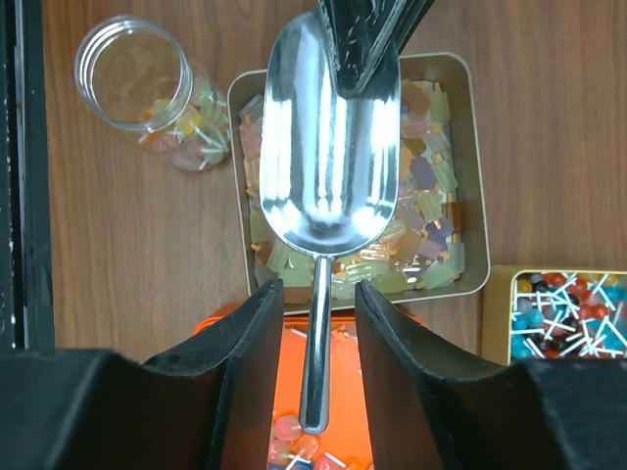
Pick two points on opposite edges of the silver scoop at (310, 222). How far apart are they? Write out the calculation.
Real size: about 4.8 cm
Endpoints: (269, 221), (386, 225)
Size in pixels = sqrt((386 - 269)^2 + (225 - 221)^2) = 117 px
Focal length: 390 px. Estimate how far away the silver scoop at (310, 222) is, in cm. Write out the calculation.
Distance from the camera = focal length * real size / size in pixels = 390 * 4.8 / 117 = 16.0 cm
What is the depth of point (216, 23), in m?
0.34
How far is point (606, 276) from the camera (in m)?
0.33
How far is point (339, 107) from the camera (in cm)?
16.1
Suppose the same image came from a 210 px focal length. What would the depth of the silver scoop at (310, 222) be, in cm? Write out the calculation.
Distance from the camera = focal length * real size / size in pixels = 210 * 4.8 / 117 = 8.6 cm
